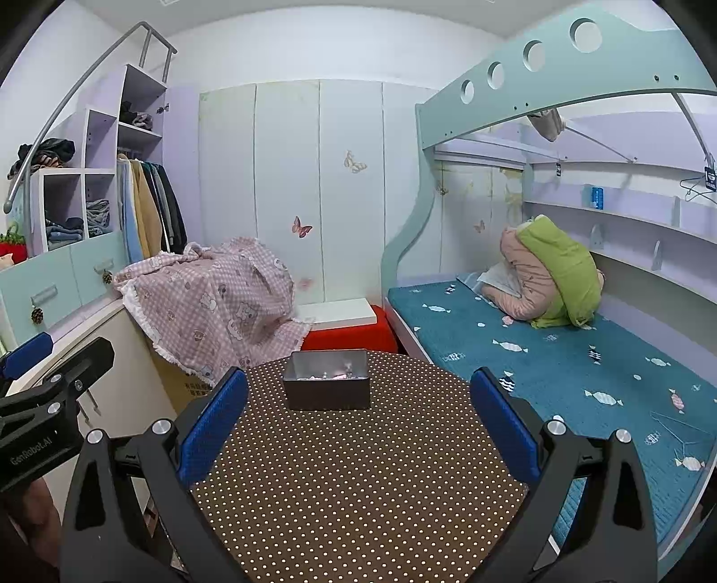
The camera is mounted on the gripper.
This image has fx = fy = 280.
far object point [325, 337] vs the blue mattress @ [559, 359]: point [325, 337]
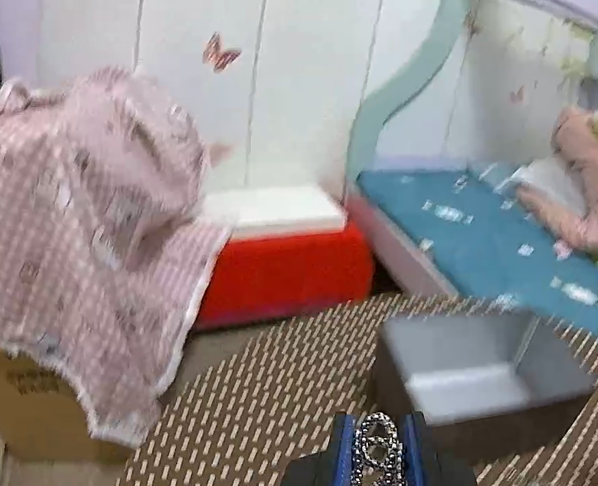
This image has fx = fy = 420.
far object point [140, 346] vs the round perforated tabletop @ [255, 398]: point [140, 346]
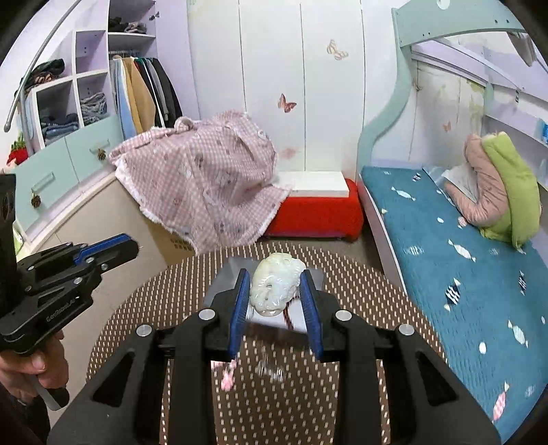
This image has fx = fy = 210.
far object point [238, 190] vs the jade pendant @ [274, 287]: point [238, 190]
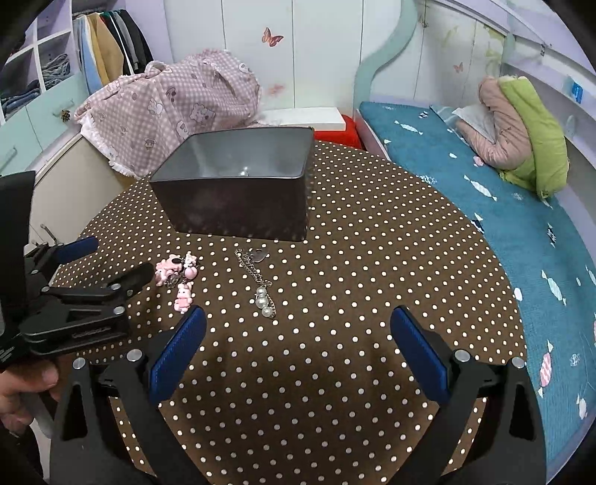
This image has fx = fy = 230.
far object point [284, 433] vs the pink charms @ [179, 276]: the pink charms @ [179, 276]
